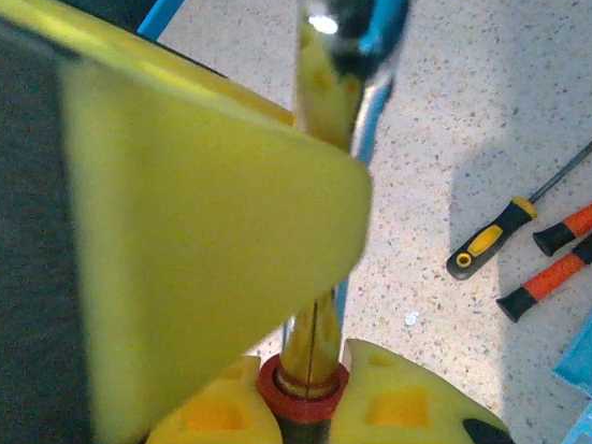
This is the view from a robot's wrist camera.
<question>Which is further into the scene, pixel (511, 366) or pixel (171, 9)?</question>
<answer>Pixel (171, 9).</answer>
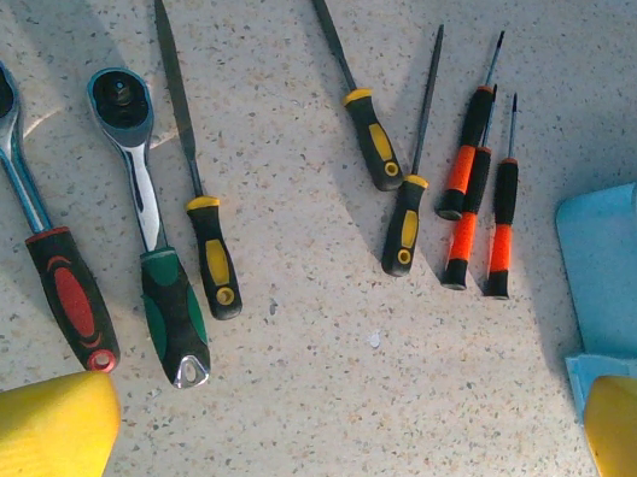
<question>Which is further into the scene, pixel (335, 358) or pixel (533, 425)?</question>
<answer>Pixel (533, 425).</answer>
